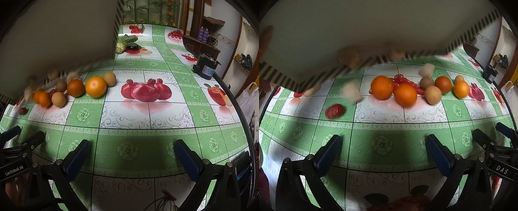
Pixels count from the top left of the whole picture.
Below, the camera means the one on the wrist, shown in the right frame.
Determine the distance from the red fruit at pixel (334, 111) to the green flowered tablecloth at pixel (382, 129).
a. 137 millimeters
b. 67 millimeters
b
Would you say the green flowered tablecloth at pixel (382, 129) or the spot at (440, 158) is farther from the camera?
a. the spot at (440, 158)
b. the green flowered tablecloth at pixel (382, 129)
b
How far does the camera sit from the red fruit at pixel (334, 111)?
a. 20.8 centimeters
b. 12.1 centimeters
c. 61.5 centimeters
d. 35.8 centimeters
b
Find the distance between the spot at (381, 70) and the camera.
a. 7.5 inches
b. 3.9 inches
a
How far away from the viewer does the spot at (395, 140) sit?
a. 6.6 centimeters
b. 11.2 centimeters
b
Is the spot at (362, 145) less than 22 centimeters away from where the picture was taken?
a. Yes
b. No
a
